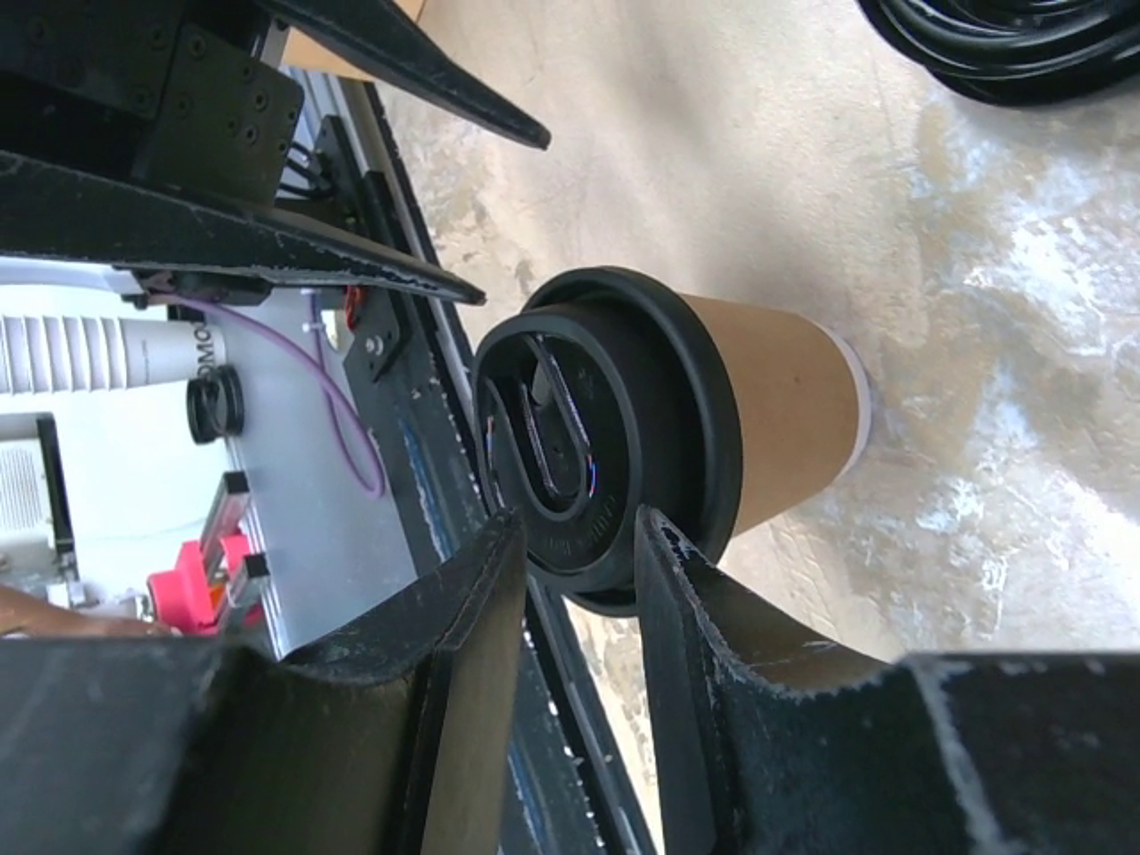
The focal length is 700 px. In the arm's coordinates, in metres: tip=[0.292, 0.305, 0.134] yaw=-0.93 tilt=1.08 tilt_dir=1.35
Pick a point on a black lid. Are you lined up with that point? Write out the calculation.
Black lid: at (602, 392)
Where the gripper would land if it went straight down: (786, 478)
Offset right in the picture ~ -0.008 m
Offset up in the picture ~ 0.026 m
Picture right, in the arm's axes = (cos(yaw), sin(yaw)) = (cos(-0.93), sin(-0.93)) = (0.598, -0.802)
Picture up, in the arm's axes = (-sin(yaw), cos(yaw)) = (0.802, 0.598)
Move = offset right * picture right + offset up * picture up = -0.008 * (0.598, -0.802) + 0.026 * (0.802, 0.598) = (0.016, 0.022) m
New position = tip + move = (0.292, 0.305) + (0.016, 0.022) = (0.308, 0.327) m
Length of the move = sqrt(0.016**2 + 0.022**2) = 0.027 m
Lined up (within 0.02 m)? 0.027 >= 0.02, so no
